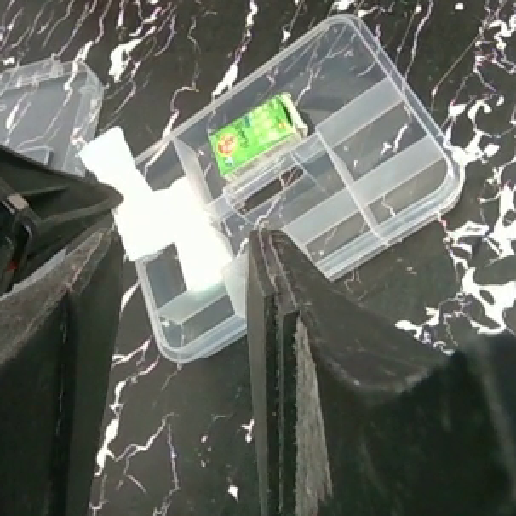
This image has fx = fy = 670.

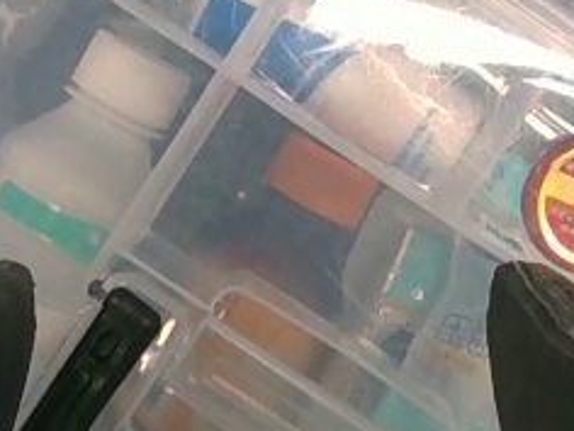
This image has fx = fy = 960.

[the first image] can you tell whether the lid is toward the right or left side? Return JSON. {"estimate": "right"}
